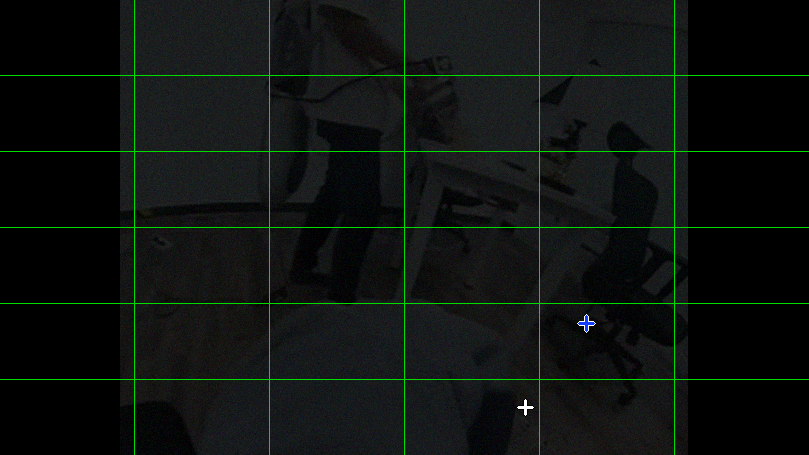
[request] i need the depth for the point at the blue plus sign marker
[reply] Depth: 1.85 meters.
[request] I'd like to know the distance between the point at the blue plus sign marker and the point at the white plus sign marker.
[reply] Approximately 1.16 meters.
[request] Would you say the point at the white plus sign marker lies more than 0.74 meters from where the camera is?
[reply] Yes.
